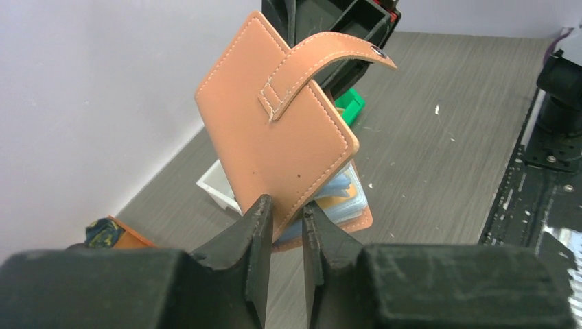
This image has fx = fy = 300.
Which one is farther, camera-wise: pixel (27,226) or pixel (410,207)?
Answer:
Pixel (27,226)
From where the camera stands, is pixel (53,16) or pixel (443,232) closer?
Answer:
Pixel (443,232)
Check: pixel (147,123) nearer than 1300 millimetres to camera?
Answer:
Yes
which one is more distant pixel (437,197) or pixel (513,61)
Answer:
Pixel (513,61)
